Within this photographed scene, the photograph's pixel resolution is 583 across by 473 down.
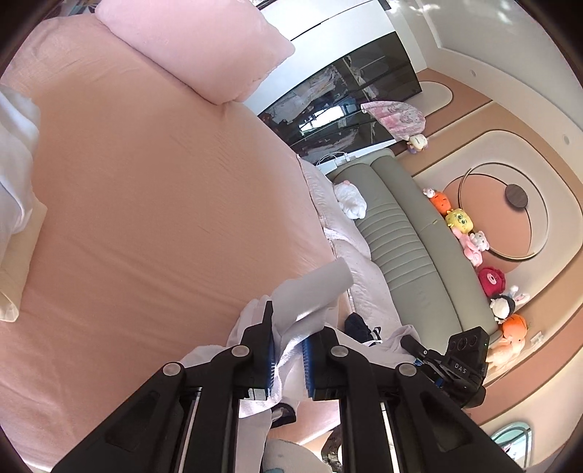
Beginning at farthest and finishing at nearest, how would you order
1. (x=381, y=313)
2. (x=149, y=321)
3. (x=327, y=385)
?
(x=381, y=313)
(x=149, y=321)
(x=327, y=385)

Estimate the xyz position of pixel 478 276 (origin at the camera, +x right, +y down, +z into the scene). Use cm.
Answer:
(105.2, 15.6, 89.4)

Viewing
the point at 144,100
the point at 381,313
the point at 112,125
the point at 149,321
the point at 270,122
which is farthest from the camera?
the point at 270,122

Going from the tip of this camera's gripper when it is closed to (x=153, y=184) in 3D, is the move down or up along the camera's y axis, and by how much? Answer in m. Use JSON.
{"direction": "up", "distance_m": 0.138}

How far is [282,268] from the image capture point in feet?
1.689

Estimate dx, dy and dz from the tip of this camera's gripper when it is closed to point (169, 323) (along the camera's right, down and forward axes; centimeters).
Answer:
(-13.7, 5.3, 9.5)

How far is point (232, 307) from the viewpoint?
0.326 metres

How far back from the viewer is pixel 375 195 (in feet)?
4.508

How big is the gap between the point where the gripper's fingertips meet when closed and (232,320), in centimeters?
21.1

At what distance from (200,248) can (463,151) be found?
6.265ft

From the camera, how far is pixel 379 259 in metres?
1.178

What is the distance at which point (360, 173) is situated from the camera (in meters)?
1.523

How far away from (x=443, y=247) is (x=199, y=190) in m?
1.220

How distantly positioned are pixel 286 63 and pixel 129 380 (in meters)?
2.087

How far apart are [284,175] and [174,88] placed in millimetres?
575

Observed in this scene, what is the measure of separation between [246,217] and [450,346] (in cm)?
49.2

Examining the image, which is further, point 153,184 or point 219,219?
point 219,219

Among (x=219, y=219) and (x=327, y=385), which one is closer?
(x=327, y=385)

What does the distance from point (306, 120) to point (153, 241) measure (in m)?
2.119

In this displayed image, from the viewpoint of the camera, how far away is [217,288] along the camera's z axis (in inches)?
12.65

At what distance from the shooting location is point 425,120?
4.814 ft

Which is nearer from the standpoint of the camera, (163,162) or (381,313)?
(163,162)

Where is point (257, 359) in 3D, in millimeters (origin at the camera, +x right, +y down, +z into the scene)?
(-10, 40, 72)

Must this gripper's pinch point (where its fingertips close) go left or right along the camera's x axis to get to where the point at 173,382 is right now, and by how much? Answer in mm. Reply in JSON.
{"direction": "left", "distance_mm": 36}

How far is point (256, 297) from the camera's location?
1.265ft

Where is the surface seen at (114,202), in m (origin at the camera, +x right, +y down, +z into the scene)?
(-0.229, -0.060, 0.230)

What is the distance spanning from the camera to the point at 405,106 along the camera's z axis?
1.618m
